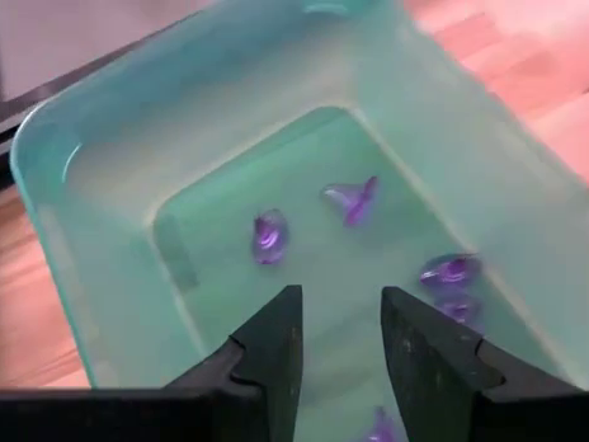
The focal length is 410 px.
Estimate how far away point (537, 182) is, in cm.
16.4
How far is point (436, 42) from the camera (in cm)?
19.5
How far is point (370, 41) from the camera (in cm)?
20.0
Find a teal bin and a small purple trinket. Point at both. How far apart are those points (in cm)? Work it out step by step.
Teal bin: at (290, 95), depth ≈ 19.2 cm
Small purple trinket: at (350, 196), depth ≈ 17.5 cm
Difference in the image plane ≈ 5.5 cm
Depth difference = 19.2 − 17.5 = 1.7 cm
Distance = √(difference in the image plane² + depth difference²) = √(5.5² + 1.7²) = 5.8 cm
